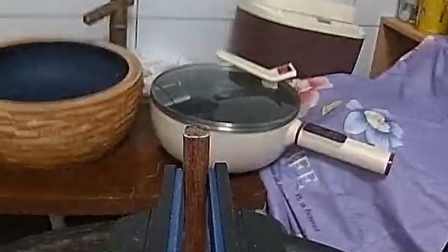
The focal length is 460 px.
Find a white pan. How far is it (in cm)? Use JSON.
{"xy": [225, 125], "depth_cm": 75.6}
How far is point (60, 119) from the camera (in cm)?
71.2
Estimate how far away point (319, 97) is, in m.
0.903
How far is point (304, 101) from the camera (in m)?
0.901
